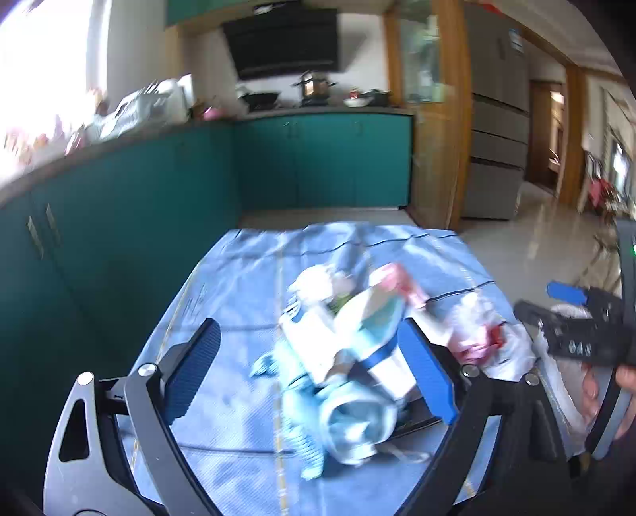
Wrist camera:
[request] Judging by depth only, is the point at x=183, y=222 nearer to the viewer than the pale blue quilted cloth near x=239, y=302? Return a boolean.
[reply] false
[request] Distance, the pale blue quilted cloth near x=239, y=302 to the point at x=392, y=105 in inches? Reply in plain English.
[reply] Estimated: 79.2in.
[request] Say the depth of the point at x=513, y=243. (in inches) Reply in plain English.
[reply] 51.7in or so.
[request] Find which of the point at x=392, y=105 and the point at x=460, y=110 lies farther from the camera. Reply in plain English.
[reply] I think the point at x=392, y=105.
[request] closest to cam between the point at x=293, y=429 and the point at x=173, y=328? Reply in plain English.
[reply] Closer: the point at x=293, y=429
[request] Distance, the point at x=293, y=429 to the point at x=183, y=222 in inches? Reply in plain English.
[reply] About 40.4in, straight-line.
